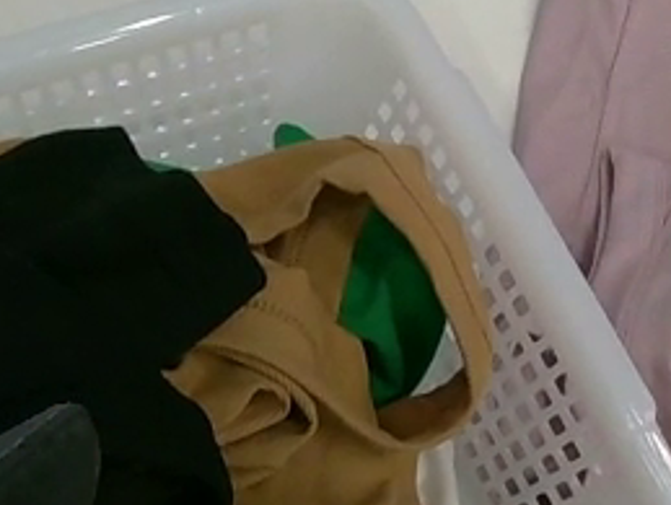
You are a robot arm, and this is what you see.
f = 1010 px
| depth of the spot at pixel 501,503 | 0.366 m |
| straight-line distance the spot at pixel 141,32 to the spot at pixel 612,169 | 0.224 m |
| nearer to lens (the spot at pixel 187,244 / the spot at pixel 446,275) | the spot at pixel 187,244 |
